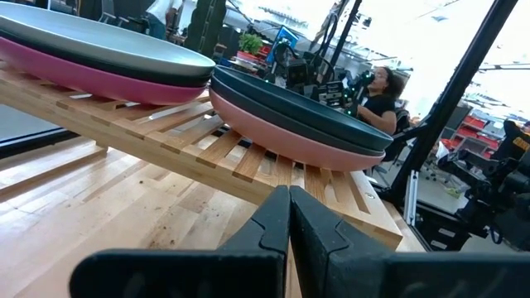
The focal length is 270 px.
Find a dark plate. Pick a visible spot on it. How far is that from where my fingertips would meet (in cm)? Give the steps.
Where the fingertips would meet: pixel (291, 198), depth ~ 11.0 cm
Dark plate: pixel (287, 103), depth ~ 21.5 cm
Forward = object depth - fingertip depth = 21.5 - 11.0 = 10.5 cm
Right of the fingertips ~ 0.7 cm
Down from the fingertips ~ -5.8 cm
Total distance = sqrt(forward**2 + right**2 + down**2) = sqrt(10.5**2 + 0.7**2 + (-5.8)**2) = 12.0 cm
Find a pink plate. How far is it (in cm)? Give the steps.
Pixel: (299, 148)
Edges: (215, 110), (366, 168)
Apparent size = sqrt((366 - 215)**2 + (168 - 110)**2) = 162 px
Physical size ~ 14.8 cm
Depth = focal length * physical size / apparent size = 270 * 14.8 / 162 = 24.7 cm
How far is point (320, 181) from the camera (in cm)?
23.7
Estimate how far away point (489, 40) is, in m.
0.65
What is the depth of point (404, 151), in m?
0.83
